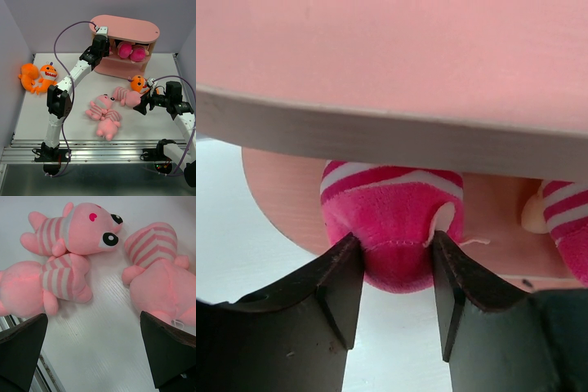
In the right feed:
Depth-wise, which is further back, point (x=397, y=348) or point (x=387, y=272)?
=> point (x=397, y=348)
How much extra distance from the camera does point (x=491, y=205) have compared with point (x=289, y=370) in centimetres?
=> 14.3
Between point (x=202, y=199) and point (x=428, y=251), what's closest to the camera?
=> point (x=428, y=251)
